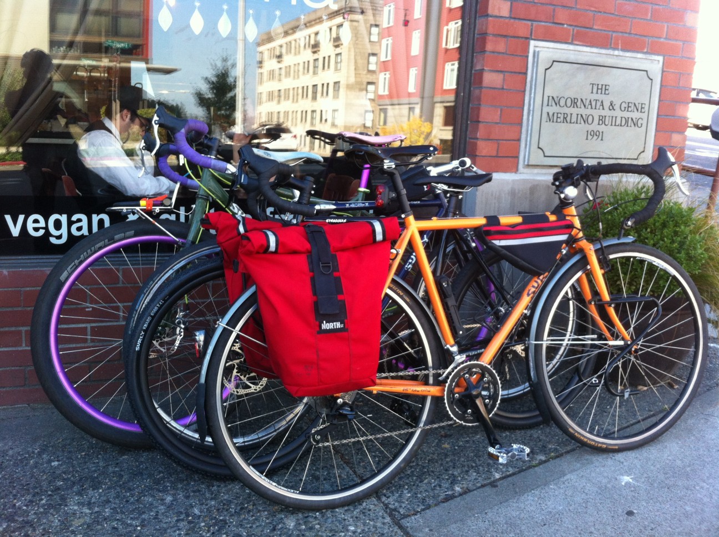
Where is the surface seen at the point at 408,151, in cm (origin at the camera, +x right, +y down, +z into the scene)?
(22, -52, 304)

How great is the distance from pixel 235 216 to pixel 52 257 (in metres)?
1.31

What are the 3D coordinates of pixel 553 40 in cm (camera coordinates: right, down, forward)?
(114, -133, 399)

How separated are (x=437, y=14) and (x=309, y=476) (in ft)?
8.90

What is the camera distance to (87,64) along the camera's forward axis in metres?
3.55

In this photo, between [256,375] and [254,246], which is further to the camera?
[256,375]

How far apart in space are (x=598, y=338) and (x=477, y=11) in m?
1.98

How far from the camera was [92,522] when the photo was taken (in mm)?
2488

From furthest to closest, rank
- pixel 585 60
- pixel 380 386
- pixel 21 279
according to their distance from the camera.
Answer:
1. pixel 585 60
2. pixel 21 279
3. pixel 380 386

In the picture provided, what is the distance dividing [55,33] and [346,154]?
169 cm

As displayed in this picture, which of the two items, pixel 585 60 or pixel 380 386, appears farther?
pixel 585 60

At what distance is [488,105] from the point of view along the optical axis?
390cm

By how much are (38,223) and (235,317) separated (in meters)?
1.66

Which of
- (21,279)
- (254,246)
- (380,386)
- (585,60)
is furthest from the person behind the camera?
(585,60)

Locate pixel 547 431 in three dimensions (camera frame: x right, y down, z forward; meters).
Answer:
(0.91, 0.79, 3.32)

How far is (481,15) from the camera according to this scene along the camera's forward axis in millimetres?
3848

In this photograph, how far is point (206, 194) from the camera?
113 inches

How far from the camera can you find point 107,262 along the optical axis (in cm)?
329

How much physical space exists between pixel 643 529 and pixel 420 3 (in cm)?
301

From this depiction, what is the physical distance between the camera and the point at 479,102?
3.89 m

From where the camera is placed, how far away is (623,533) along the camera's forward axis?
100 inches

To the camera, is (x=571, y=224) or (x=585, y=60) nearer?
(x=571, y=224)

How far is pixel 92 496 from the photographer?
265 centimetres
